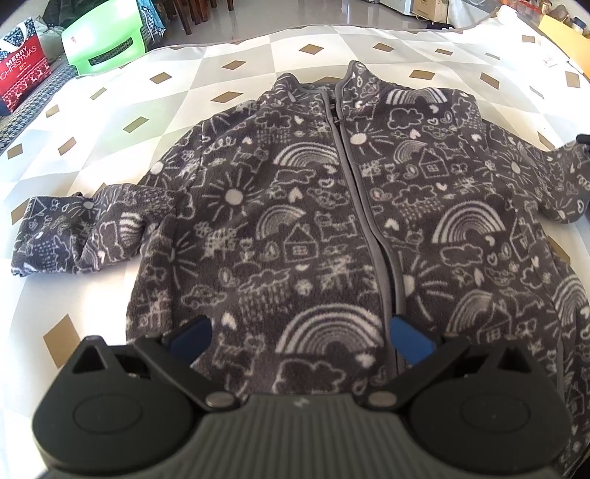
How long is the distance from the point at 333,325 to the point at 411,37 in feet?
2.627

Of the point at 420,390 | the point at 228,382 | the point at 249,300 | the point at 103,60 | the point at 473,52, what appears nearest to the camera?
the point at 420,390

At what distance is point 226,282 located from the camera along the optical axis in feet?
0.657

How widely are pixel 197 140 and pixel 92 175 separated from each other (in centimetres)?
20.9

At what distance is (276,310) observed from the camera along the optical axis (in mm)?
175

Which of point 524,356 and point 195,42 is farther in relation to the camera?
point 195,42

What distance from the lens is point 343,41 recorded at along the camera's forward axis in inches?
19.53

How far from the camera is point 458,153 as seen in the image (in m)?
0.251

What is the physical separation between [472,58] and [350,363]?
2.441 feet

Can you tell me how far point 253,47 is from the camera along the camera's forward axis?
0.530m

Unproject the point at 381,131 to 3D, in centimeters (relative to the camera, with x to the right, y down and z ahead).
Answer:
(8.9, -13.6, 27.4)

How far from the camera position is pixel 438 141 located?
263 mm

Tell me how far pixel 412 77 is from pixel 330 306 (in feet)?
1.450

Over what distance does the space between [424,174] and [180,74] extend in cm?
56.8

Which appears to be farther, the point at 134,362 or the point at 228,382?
the point at 228,382

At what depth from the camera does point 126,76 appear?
1.534ft

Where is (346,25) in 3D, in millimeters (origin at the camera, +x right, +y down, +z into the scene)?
(127, -628, 554)

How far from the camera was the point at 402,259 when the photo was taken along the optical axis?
0.178 m

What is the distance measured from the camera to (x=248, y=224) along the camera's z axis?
0.719ft

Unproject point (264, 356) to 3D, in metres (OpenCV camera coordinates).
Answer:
(-0.023, 0.064, 0.163)

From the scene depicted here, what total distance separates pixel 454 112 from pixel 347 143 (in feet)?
0.508

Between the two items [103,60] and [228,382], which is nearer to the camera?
[228,382]

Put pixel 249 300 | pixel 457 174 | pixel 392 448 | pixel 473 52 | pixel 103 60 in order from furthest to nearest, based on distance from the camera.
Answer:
1. pixel 103 60
2. pixel 473 52
3. pixel 457 174
4. pixel 249 300
5. pixel 392 448
